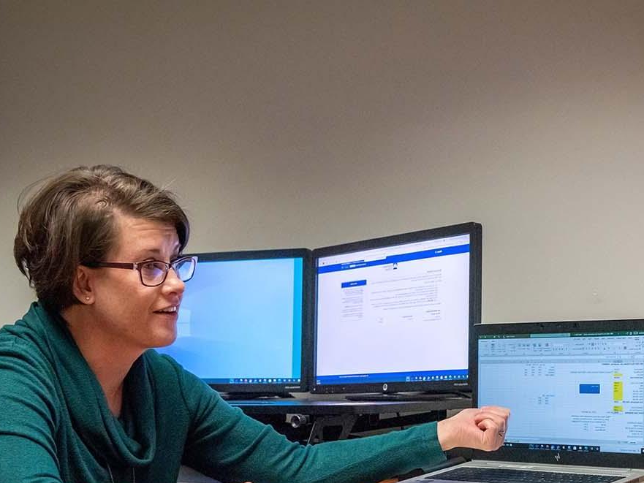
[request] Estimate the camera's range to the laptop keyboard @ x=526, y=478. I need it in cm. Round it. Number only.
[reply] 205
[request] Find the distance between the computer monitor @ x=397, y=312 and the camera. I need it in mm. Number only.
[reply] 2538
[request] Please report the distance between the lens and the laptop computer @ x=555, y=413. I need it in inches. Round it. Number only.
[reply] 85
